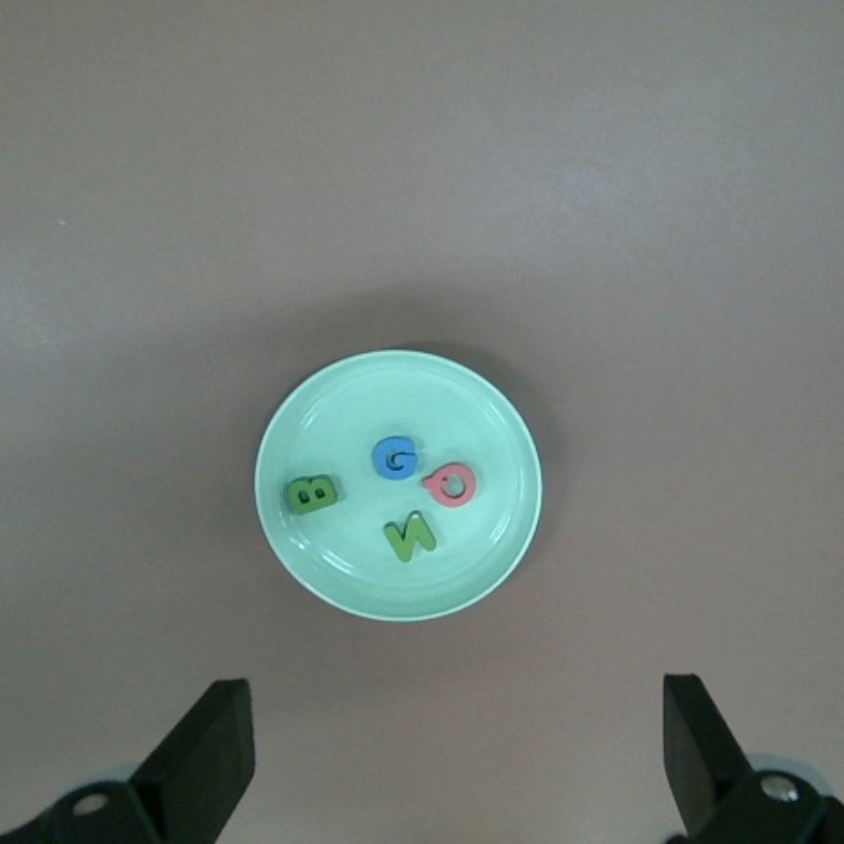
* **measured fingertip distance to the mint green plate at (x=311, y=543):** 37.1 centimeters
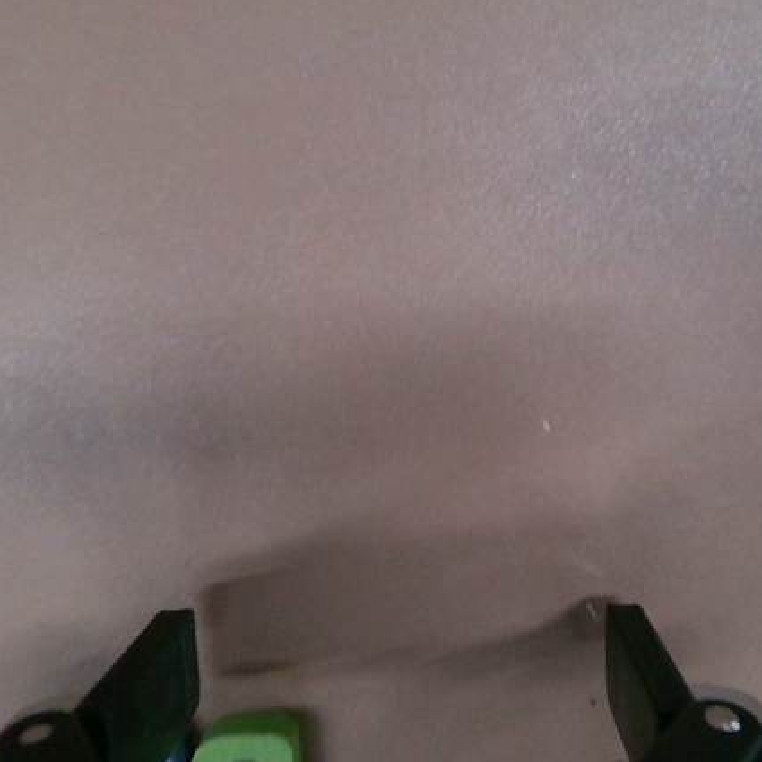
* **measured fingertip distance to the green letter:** 4.3 centimeters
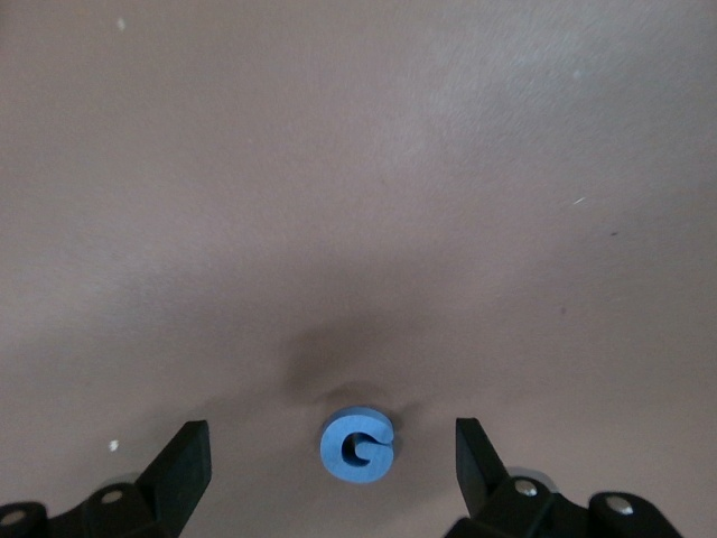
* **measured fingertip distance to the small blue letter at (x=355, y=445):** 2.8 centimeters
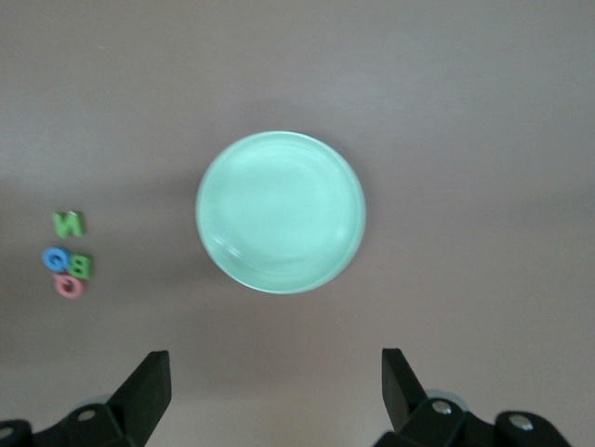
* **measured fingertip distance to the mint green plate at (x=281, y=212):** 29.9 centimeters
